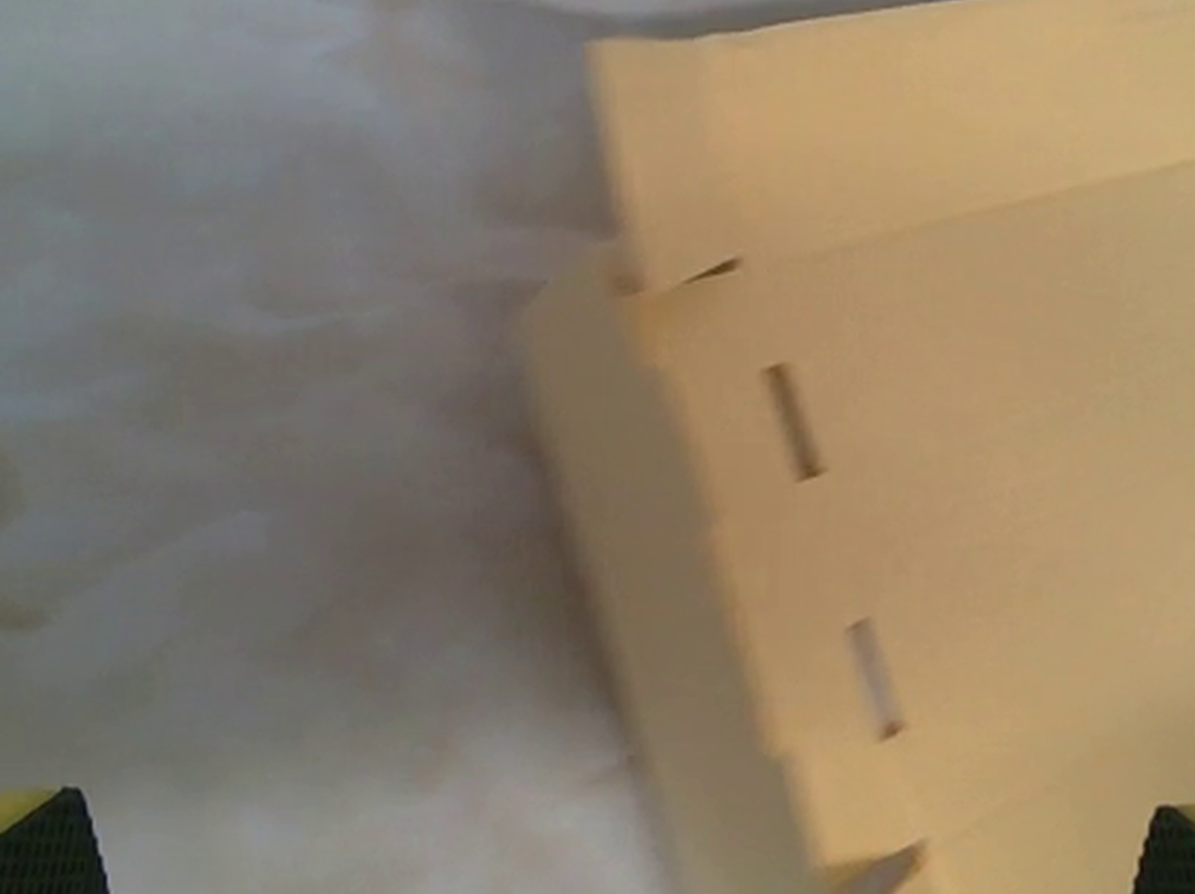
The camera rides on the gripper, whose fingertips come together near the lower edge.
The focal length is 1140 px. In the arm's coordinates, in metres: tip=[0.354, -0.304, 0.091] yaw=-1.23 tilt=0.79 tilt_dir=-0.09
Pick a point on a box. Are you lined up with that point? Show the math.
Box: at (1043, 389)
Spot straight below the gripper: (408, 799)
Error right in the picture ≈ 0.117 m
Error up in the picture ≈ 0.074 m
Picture right, in the arm's axes = (cos(yaw), sin(yaw)) = (cos(-1.23), sin(-1.23)) = (0.334, -0.942)
Picture up, in the arm's axes = (-sin(yaw), cos(yaw)) = (0.942, 0.334)
Move = error right × picture right + error up × picture up = 0.117 × (0.334, -0.942) + 0.074 × (0.942, 0.334) = (0.109, -0.085) m
Goal = tip + move = (0.354, -0.304) + (0.109, -0.085) = (0.463, -0.389) m
Length of the move = √(0.109² + (-0.085)²) = 0.138 m
Lined up (within 0.02 m)? 0.138 ≥ 0.02, so no
